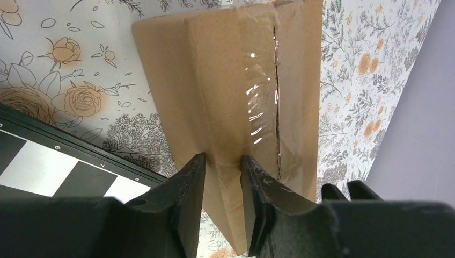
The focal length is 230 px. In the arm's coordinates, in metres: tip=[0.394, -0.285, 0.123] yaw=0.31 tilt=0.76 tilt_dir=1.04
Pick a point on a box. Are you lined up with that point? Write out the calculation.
Box: at (231, 58)
Going straight down, the gripper lands at: (225, 160)
Error right in the picture ≈ -0.002 m
Error up in the picture ≈ 0.064 m
Picture right, in the arm's axes = (cos(yaw), sin(yaw)) = (cos(0.31), sin(0.31)) = (0.952, 0.305)
Picture up, in the arm's axes = (-sin(yaw), cos(yaw)) = (-0.305, 0.952)
Move = error right × picture right + error up × picture up = -0.002 × (0.952, 0.305) + 0.064 × (-0.305, 0.952) = (-0.021, 0.060) m
Goal = tip + move = (0.394, -0.285) + (-0.021, 0.060) = (0.373, -0.225) m
Length of the move = √((-0.021)² + 0.060²) = 0.064 m
Lined up (within 0.02 m)? 0.064 ≥ 0.02, so no
